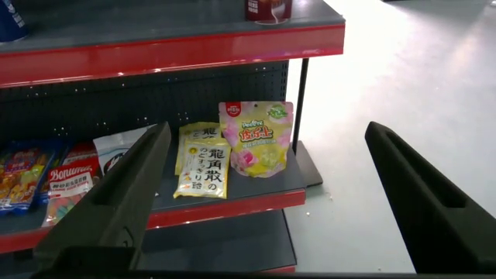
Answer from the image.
If the gripper were directly over the blue can at pixel [18, 29] but should be over the maroon can at pixel [267, 12], which way should it shift to correct the error, right or left? Answer: right
Suppose the picture is reflected across a vertical line. Would the maroon can at pixel [267, 12] then sit to the right or left of the blue can at pixel [18, 29]? Answer: left
Rebuilding this photo as paper cutout layers, should the yellow packet at pixel [207, 152] be placed behind the blue can at pixel [18, 29]? Answer: yes
Suppose someone stood far beyond both objects, looking straight back toward the camera. Which would be nearer to them, the blue can at pixel [18, 29] or the yellow packet at pixel [207, 152]? Answer: the yellow packet
